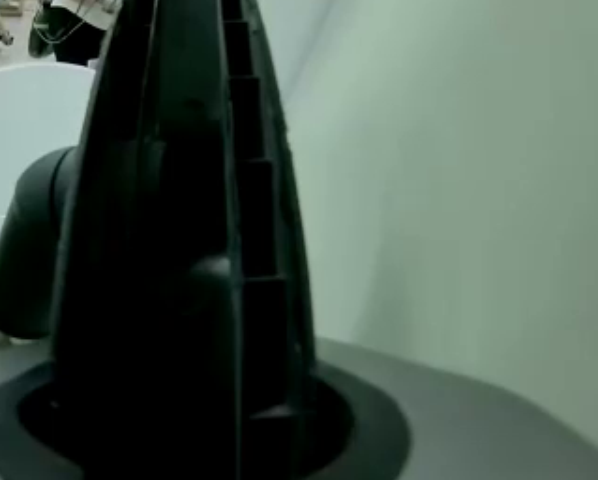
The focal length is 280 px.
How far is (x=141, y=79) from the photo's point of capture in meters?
0.08

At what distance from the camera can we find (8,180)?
0.61m

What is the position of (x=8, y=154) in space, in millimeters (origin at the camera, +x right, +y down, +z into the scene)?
(-952, -254, 578)

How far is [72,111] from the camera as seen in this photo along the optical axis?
725 mm

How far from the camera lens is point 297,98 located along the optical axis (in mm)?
366

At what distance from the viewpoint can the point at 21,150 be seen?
0.62 meters

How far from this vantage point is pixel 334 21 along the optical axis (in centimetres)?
30.3

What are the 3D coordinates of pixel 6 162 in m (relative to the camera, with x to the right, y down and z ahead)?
(-0.963, -0.227, 0.583)

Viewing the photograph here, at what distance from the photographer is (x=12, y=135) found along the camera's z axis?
570 mm

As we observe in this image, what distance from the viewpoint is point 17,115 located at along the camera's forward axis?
0.56m

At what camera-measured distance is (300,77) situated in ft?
1.19
